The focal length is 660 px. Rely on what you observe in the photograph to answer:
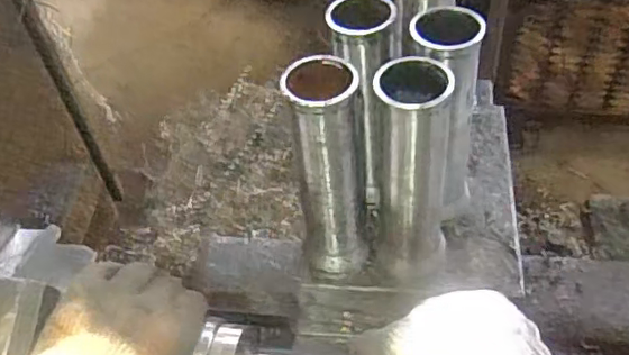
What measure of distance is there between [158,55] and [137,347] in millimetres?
1993

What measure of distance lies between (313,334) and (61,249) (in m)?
0.21

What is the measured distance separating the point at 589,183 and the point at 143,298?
150.5 cm

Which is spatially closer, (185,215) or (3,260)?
(3,260)

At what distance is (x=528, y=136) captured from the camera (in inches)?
74.75

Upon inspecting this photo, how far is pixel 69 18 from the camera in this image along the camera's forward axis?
251.7 centimetres

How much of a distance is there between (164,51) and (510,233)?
1.89 metres

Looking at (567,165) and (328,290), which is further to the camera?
(567,165)

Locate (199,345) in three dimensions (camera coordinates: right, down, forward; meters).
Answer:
(-0.073, 0.106, 0.416)

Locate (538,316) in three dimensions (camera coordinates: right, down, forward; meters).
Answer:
(0.197, 0.122, 0.579)

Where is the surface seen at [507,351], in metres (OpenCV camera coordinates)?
(0.104, 0.094, 0.356)

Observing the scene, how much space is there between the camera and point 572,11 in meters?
1.59

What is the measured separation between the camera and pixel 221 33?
2.31 m

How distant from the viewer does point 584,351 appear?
1.849 feet

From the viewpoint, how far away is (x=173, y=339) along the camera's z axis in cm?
39.5

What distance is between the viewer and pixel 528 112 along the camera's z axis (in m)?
1.87

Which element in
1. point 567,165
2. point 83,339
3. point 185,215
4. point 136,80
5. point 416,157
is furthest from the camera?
point 136,80

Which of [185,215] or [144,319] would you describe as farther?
[185,215]

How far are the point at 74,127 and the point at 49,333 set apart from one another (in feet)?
2.06

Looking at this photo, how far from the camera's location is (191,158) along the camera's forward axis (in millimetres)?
1319

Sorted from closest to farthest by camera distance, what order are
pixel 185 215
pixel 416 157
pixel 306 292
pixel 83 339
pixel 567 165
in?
pixel 83 339 → pixel 416 157 → pixel 306 292 → pixel 185 215 → pixel 567 165

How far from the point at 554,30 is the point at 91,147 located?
1189 mm

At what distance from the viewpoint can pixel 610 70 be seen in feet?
5.25
